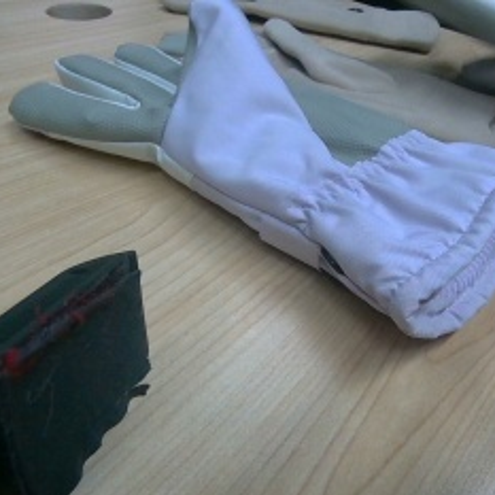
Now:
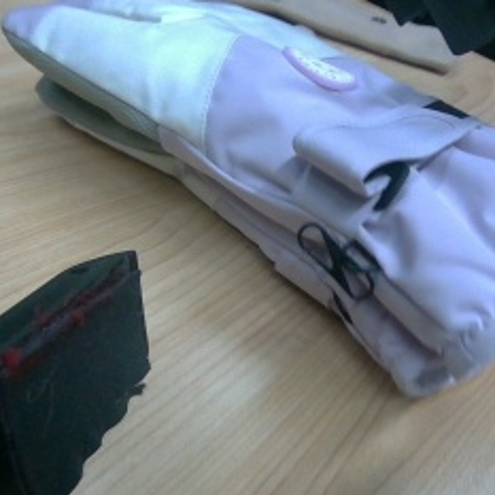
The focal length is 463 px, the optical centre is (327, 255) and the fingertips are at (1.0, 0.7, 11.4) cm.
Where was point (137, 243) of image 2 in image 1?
[125, 234]
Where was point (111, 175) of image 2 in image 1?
[94, 174]
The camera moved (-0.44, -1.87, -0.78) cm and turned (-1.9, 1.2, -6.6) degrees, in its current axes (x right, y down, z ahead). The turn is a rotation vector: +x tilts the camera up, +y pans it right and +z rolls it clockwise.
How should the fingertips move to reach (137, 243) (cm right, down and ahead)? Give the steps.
Match in image 1: (125, 234)
Lens distortion: small
With the camera's turn undone = (125, 234) rotated by (1.9, -1.2, 6.6) degrees = (117, 194)
Disparity in y = 194 - 243 = -49 px
Pixels from centre = 194 - 255 = -61 px
Depth = (focal length * move down - pixels from centre * move ahead) / disparity = (463 * (-1.87) - (-61) * (-0.78)) / (-49) = (-865.81 - 47.58) / (-49) = -913.39 / (-49) = 18.6 cm
Right of the camera = (x - centre x) * depth / focal length = (137 - 327) * 18.6 / 463 = -7.6 cm
Down from the camera = (y - centre y) * depth / focal length = (243 - 255) * 18.6 / 463 = -0.5 cm
From the fingertips = (right, down, depth) - fingertips = (-7.6, -0.5, 18.6) - (1.0, 0.7, 11.4) = (-8.6, -1.2, 7.2) cm
Between the fingers? no
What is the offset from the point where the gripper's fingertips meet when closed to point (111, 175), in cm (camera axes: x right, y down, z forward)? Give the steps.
Match in image 1: (94, 174)
Lens distortion: small
With the camera's turn undone = (94, 174) rotated by (1.9, -1.2, 6.6) degrees = (92, 130)
Disparity in y = 130 - 175 = -45 px
Pixels from centre = 130 - 255 = -125 px
Depth = (focal length * move down - pixels from centre * move ahead) / disparity = (463 * (-1.87) - (-125) * (-0.78)) / (-45) = (-865.81 - 97.5) / (-45) = -963.31 / (-45) = 21.4 cm
Right of the camera = (x - centre x) * depth / focal length = (111 - 327) * 21.4 / 463 = -10.0 cm
Down from the camera = (y - centre y) * depth / focal length = (175 - 255) * 21.4 / 463 = -3.7 cm
From the fingertips = (right, down, depth) - fingertips = (-10.0, -3.7, 21.4) - (1.0, 0.7, 11.4) = (-11.0, -4.4, 10.0) cm
Between the fingers? no
